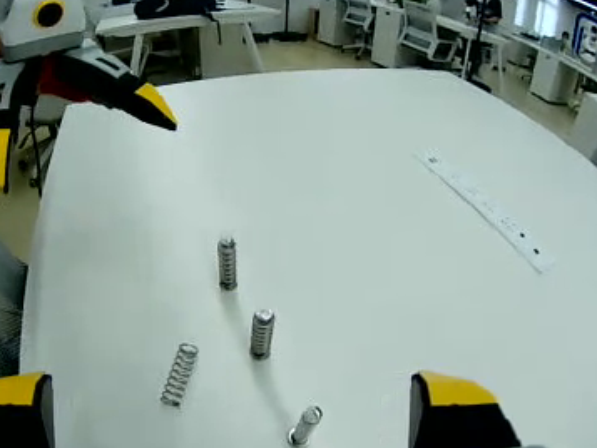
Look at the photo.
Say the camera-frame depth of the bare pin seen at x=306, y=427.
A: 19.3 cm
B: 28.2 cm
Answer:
A
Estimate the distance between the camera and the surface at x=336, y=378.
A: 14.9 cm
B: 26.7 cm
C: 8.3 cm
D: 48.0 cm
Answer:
B
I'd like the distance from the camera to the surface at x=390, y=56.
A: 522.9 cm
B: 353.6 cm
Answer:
B
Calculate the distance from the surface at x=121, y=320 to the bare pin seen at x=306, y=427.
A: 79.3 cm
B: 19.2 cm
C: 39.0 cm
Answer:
B
